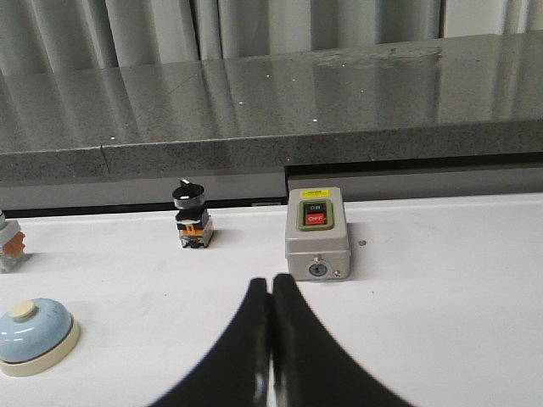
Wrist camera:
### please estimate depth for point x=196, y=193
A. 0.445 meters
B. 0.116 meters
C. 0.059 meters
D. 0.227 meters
A

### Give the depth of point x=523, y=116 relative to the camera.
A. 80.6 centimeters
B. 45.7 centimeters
B

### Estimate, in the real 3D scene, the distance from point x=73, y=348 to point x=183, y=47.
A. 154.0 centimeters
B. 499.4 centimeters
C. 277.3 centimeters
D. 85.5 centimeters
D

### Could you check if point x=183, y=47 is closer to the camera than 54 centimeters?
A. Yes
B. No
B

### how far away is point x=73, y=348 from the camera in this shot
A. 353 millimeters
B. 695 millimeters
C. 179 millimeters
A

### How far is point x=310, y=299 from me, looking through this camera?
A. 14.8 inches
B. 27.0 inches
A

